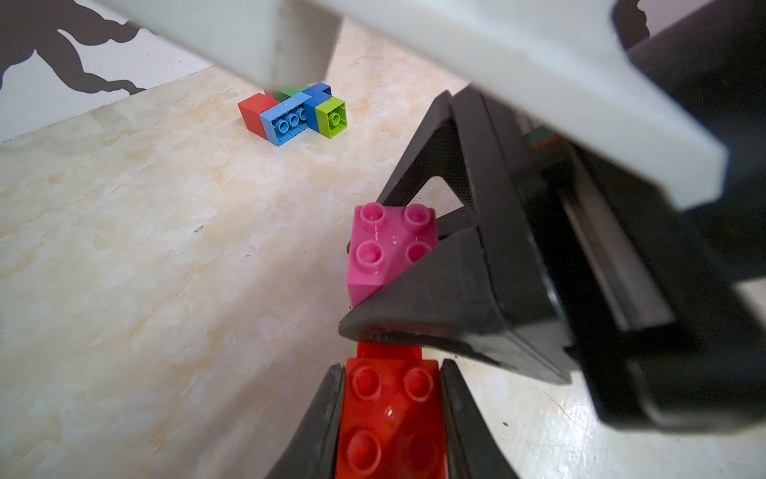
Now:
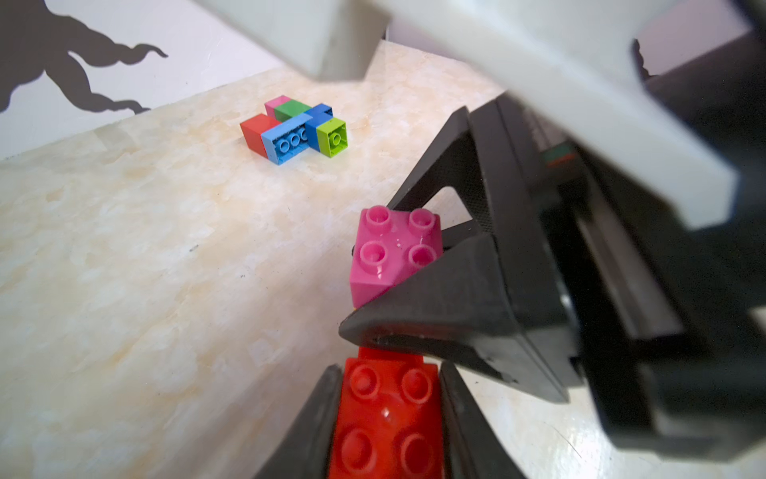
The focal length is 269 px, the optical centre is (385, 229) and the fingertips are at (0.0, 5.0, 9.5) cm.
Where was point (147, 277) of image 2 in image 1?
[154, 257]
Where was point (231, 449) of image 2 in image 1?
[246, 416]
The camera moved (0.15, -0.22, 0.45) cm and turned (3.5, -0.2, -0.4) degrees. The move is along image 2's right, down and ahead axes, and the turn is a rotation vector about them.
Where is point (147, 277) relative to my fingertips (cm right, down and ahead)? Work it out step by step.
Match in image 1: (154, 257)
Lens distortion: small
Without the rotation = (154, 257) rotated by (-3.5, 0.2, 0.4) degrees = (154, 272)
Shift in x = 154 - 147 = 7 px, too small to triangulate
Depth by eye ≈ 21.6 cm
Right of the camera ≈ -19.3 cm
Down from the camera ≈ 3.6 cm
From the fingertips = (right, down, depth) - fingertips = (-19.3, 3.6, 21.6) - (0.0, 5.0, 9.5) = (-19.3, -1.4, 12.1) cm
Between the fingers? no
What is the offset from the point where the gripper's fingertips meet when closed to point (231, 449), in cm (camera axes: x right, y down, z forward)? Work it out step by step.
Match in image 1: (246, 416)
Lens distortion: small
Without the rotation = (246, 416) rotated by (-3.5, 0.2, 0.4) degrees = (239, 440)
Shift in y = 440 - 449 = -9 px, too small to triangulate
Depth by eye ≈ 14.9 cm
Right of the camera ≈ -8.6 cm
Down from the camera ≈ 11.4 cm
From the fingertips = (right, down, depth) - fingertips = (-8.6, 11.4, 14.9) - (0.0, 5.0, 9.5) = (-8.6, 6.4, 5.4) cm
Between the fingers? no
